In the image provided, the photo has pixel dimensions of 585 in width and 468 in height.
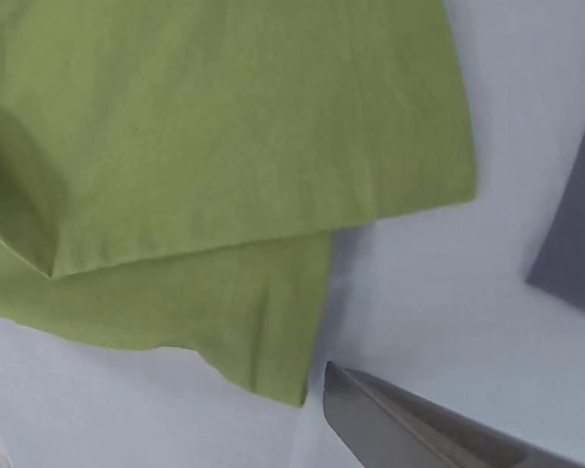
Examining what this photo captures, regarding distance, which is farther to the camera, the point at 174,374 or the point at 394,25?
the point at 174,374

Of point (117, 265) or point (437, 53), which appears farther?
point (117, 265)

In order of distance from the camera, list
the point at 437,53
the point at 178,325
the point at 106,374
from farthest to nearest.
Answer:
the point at 106,374 → the point at 178,325 → the point at 437,53

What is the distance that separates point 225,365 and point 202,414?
0.029 metres

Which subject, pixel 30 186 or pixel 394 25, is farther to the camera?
pixel 30 186

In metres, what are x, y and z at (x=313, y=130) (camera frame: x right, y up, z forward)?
(0.006, 0.024, 0.095)

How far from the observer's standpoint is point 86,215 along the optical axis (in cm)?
12.7

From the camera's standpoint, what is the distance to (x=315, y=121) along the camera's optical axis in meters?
0.095

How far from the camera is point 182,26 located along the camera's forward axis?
0.106 meters

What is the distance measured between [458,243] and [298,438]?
0.068 m

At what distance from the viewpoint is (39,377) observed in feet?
0.541

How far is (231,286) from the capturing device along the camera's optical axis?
0.361 feet

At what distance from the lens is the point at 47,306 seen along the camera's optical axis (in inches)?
5.40

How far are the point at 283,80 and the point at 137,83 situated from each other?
52mm

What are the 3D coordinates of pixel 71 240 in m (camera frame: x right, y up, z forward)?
(-0.081, -0.004, 0.129)

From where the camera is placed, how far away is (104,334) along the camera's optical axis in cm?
12.8

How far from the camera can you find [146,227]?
0.117m

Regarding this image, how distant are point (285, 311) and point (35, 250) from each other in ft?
0.327

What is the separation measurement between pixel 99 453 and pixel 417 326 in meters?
0.145

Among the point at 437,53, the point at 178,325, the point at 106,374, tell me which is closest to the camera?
the point at 437,53

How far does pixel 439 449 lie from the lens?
0.067m

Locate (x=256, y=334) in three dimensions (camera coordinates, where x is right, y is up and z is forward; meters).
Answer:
(-0.009, -0.027, 0.106)

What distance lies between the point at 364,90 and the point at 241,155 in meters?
0.035
